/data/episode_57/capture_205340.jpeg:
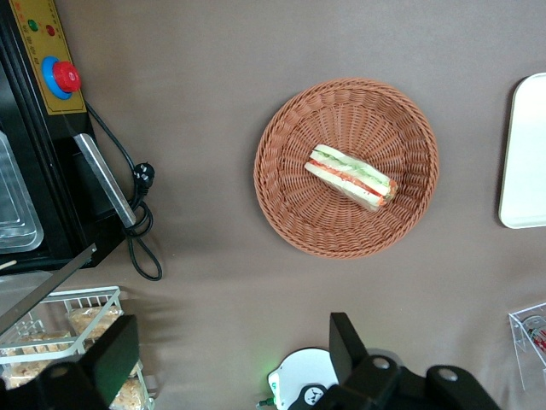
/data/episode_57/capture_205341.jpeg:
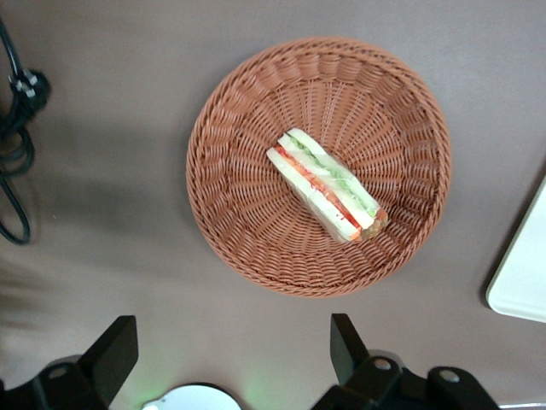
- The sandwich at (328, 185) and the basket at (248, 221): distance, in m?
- 0.138 m
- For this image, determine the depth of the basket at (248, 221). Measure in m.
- 0.431 m
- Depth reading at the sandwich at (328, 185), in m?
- 0.334 m
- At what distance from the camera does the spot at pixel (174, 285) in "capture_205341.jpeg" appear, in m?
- 0.480 m
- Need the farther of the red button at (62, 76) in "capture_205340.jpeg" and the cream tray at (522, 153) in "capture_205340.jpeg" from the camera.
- the cream tray
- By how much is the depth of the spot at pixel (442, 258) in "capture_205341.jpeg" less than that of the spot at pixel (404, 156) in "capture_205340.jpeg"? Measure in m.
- 0.098 m
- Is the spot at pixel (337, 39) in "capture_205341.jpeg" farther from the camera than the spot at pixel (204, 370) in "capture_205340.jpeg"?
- no
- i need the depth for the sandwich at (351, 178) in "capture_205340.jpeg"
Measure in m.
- 0.492 m
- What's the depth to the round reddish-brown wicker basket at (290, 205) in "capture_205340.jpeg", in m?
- 0.588 m
